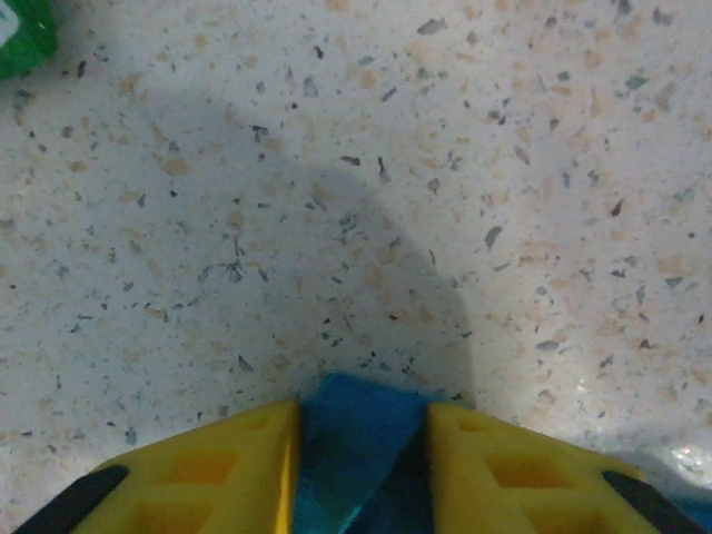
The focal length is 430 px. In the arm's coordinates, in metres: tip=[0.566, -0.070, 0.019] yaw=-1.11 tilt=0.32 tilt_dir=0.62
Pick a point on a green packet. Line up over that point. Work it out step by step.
Green packet: at (28, 32)
Spot straight below the gripper: (361, 425)
Gap right in the picture ≈ -0.056 m
Gap up in the picture ≈ 0.076 m
Picture right, in the arm's axes = (cos(yaw), sin(yaw)) = (cos(-1.11), sin(-1.11)) = (0.445, -0.896)
Picture up, in the arm's axes = (-sin(yaw), cos(yaw)) = (0.896, 0.445)
Move = gap right × picture right + gap up × picture up = -0.056 × (0.445, -0.896) + 0.076 × (0.896, 0.445) = (0.043, 0.084) m
Target = tip + move = (0.566, -0.070) + (0.043, 0.084) = (0.609, 0.014) m
Distance to move = √(0.043² + 0.084²) = 0.094 m
Lined up before the move (within 0.02 m)? 0.094 ≥ 0.02, so no
